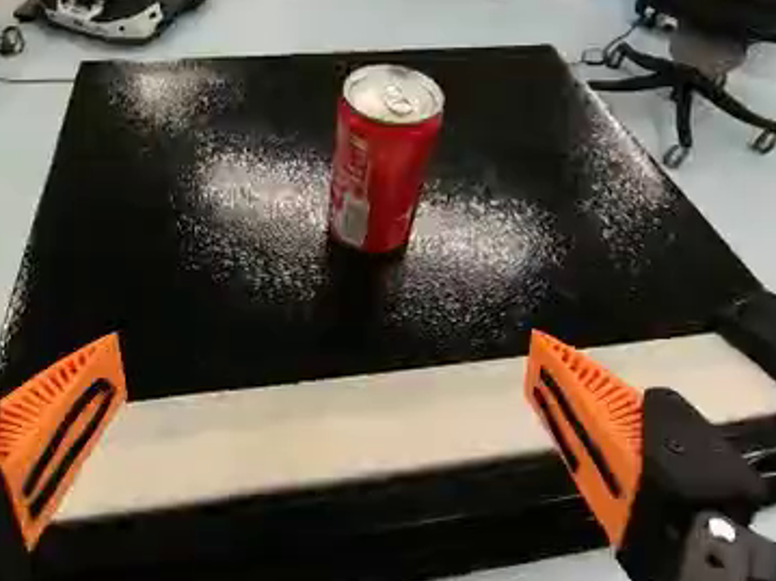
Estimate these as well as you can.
Does a 3 cm opening suffice to grasp the red can located at column 385, row 158 across its width? (Y/N)
N
Please compute the straight-line distance between the black fridge located at column 174, row 225 and the red can located at column 385, row 158. I need it in centimeters.
15.1 cm
length the red can located at column 385, row 158 please
I need it in centimeters.
11.5 cm
I'm trying to tell which is farther from the camera, the black fridge located at column 174, row 225 or the red can located at column 385, row 158.
The black fridge
